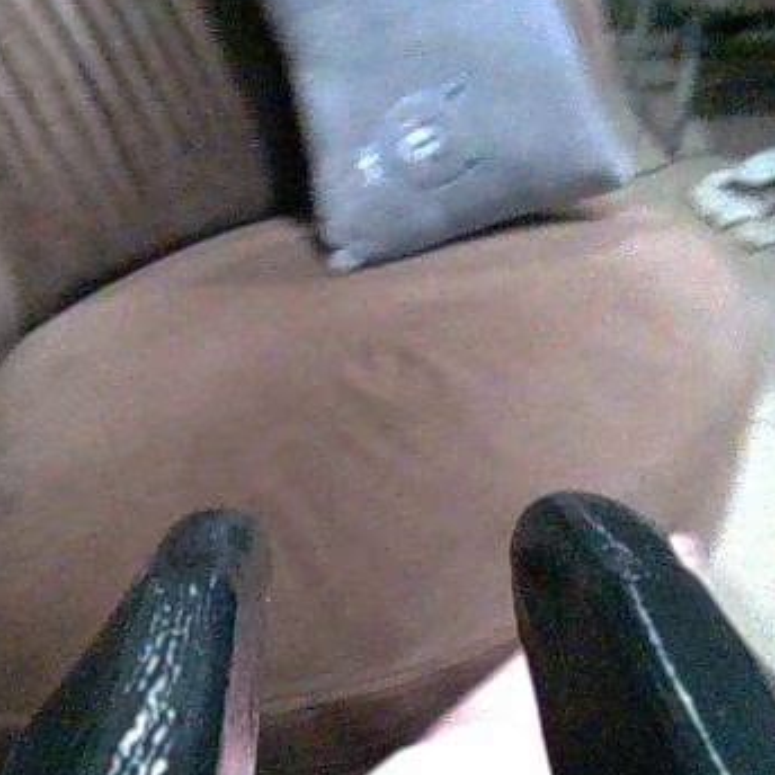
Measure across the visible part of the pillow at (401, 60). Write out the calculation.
Real size ≈ 23.0 cm
Endpoints: (296, 93), (565, 9)
Size in pixels = √((565 − 296)² + (93 − 9)²) = 282 px
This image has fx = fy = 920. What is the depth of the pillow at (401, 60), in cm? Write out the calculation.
Depth = focal length × real size ÷ size in pixels = 920 × 23.0 ÷ 282 = 75.0 cm
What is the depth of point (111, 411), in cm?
60.8
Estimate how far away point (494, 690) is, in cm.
45.3
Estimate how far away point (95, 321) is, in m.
0.748
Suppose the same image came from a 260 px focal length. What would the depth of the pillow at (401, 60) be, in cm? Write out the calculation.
Depth = focal length × real size ÷ size in pixels = 260 × 23.0 ÷ 282 = 21.2 cm
